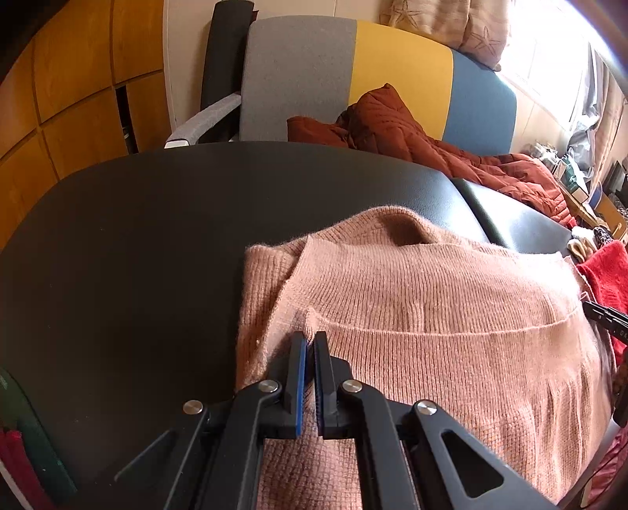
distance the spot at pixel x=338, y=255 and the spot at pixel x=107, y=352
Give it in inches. 7.5 in.
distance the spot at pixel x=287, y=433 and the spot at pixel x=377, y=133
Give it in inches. 24.1 in.
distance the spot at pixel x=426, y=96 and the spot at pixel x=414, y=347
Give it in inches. 36.0 in.
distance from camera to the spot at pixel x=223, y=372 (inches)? 5.3 in.
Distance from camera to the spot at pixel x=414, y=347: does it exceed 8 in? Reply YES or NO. NO.
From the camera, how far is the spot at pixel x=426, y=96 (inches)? 24.4 in.
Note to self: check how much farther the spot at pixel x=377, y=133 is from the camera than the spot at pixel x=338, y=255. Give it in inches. 13.2 in.
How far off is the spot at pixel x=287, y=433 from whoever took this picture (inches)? 2.4 in.
